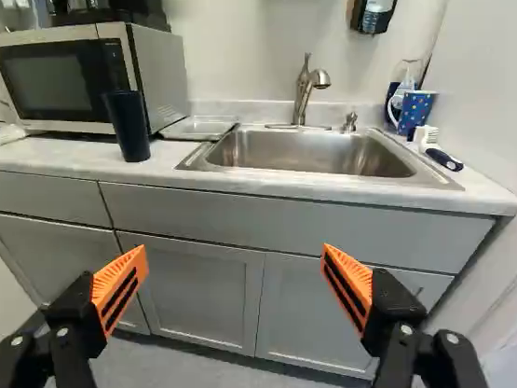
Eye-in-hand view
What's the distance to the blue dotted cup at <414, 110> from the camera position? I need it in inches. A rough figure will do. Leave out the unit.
29
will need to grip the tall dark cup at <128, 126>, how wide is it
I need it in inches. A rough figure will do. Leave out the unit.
3
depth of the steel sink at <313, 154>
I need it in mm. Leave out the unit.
886
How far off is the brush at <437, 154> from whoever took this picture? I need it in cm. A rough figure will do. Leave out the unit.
56
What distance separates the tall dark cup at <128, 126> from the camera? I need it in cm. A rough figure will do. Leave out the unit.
55
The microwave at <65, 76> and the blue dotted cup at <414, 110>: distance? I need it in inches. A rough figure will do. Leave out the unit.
44
